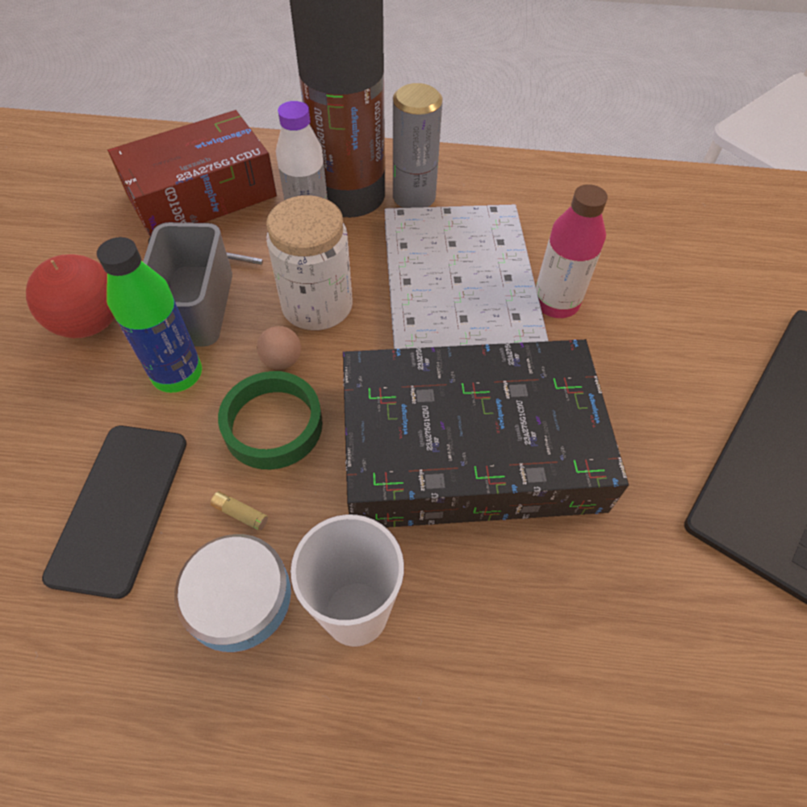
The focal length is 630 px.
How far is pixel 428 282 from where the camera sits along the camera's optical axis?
67.6 centimetres

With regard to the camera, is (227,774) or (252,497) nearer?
(227,774)

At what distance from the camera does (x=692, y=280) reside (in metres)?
0.710

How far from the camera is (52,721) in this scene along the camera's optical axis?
0.462 meters

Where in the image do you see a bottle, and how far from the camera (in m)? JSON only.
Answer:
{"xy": [298, 153], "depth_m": 0.641}

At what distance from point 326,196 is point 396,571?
454 mm

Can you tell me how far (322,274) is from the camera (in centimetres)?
59.2

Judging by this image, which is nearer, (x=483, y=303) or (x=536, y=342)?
(x=536, y=342)

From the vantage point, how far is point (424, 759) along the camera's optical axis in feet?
1.484

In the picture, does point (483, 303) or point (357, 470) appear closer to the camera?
point (357, 470)

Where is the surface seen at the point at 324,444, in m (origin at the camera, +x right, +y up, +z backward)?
(-0.073, -0.038, -0.590)

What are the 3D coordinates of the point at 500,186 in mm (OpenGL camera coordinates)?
(122, 273, -792)

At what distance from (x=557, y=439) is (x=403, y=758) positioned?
0.883 ft

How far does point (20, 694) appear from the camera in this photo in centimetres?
47.1

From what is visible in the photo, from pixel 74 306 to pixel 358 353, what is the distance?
0.904 ft

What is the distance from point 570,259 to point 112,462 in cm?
46.4

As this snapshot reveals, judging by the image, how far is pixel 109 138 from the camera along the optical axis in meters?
0.832

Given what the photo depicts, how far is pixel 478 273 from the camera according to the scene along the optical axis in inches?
26.95
